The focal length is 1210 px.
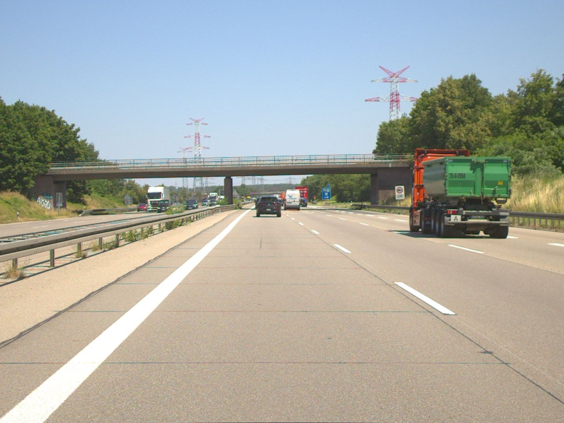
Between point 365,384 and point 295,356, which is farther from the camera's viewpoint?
point 295,356

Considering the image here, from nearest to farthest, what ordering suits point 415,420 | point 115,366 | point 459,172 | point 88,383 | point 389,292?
point 415,420
point 88,383
point 115,366
point 389,292
point 459,172

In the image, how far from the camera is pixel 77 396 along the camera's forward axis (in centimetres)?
919

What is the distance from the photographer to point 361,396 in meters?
9.17

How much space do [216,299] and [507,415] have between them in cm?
970

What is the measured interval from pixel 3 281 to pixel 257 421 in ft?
47.6

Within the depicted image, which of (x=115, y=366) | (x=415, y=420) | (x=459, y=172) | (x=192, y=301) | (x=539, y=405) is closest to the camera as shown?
(x=415, y=420)

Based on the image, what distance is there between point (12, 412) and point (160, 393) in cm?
126

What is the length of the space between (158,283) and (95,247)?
1019 cm

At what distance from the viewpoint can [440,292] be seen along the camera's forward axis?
1965cm

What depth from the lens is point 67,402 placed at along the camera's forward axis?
896 cm

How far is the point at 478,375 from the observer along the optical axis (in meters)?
10.4

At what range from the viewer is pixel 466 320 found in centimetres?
1513

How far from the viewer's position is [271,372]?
10.4m

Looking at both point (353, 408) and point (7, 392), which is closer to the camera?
point (353, 408)

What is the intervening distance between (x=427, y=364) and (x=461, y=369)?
0.33 meters

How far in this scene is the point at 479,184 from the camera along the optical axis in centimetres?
4540

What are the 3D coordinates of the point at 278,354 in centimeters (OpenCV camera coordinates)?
(-4, 137, 1169)

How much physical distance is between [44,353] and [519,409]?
4.93 m

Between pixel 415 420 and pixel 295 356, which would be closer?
pixel 415 420

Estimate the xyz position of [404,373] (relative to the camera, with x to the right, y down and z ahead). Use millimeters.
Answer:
(1060, 1401, 10501)

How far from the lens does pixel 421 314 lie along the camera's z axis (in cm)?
1580

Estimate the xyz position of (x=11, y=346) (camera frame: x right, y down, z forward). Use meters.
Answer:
(-2.72, 1.35, 12.16)
